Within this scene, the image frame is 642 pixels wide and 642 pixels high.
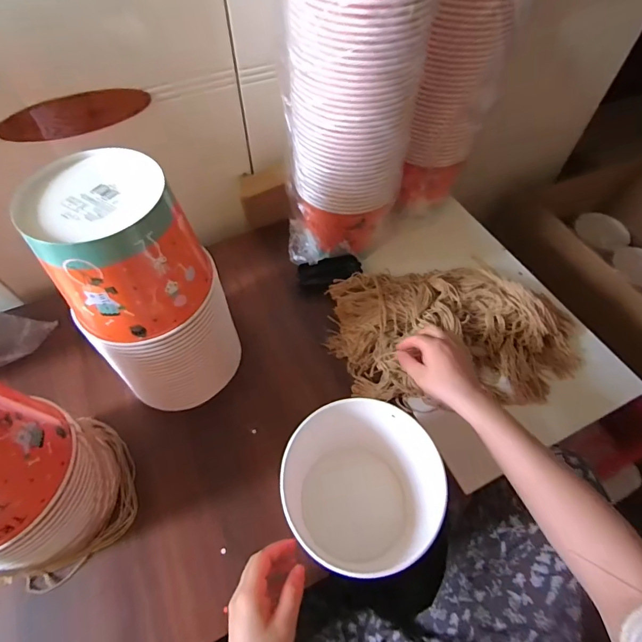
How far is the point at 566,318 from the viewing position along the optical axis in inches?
25.88

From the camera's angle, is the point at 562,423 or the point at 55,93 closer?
the point at 562,423

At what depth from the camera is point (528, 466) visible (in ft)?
1.32

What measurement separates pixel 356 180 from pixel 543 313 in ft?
1.17

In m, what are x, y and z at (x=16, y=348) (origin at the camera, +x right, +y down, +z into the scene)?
(-0.477, 0.044, 0.621)

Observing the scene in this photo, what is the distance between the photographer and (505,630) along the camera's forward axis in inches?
18.48

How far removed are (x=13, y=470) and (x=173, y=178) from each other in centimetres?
71.2

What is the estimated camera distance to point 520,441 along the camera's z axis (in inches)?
16.26

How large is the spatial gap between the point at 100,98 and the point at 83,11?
0.36m

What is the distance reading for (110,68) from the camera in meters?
0.82

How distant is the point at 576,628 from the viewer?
0.46 m

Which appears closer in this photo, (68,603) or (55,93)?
(68,603)

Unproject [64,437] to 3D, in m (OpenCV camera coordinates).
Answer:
(-0.273, 0.124, 0.421)

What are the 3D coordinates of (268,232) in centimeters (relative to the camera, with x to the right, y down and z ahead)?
(-10.1, -16.8, 75.7)

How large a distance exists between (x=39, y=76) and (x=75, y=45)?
0.320 ft

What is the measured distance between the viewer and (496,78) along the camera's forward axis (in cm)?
59.4

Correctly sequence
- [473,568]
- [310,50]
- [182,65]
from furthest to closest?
[182,65]
[473,568]
[310,50]

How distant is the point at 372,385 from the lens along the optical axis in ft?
1.94

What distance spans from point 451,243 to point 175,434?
1.961ft

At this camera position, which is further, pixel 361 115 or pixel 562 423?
pixel 562 423

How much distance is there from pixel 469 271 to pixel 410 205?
17.3 centimetres

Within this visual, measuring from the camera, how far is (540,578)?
0.48m

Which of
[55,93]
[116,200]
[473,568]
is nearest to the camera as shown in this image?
[116,200]
